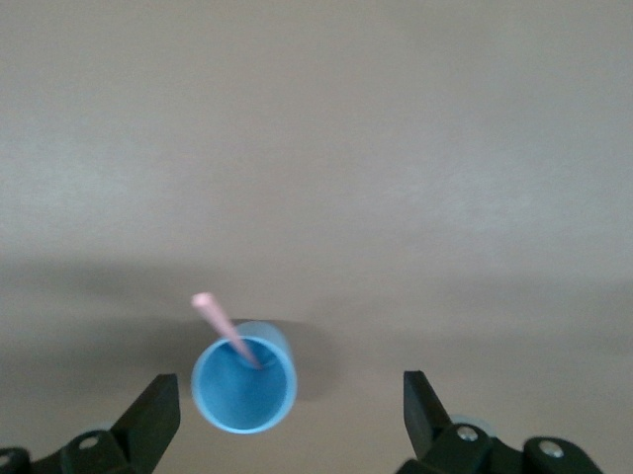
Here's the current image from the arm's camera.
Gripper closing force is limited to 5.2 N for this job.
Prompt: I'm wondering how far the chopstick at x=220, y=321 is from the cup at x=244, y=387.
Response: 12.9 centimetres

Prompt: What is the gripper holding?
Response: The gripper isn't holding anything; its jaws are open and apart.

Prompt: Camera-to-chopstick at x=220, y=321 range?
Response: 27.5 centimetres

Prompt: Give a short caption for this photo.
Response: Blue cup with a pink stick inside

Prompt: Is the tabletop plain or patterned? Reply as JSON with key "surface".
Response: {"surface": "plain"}

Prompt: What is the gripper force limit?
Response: 5.2 N

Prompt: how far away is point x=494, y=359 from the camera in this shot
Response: 41.6 centimetres

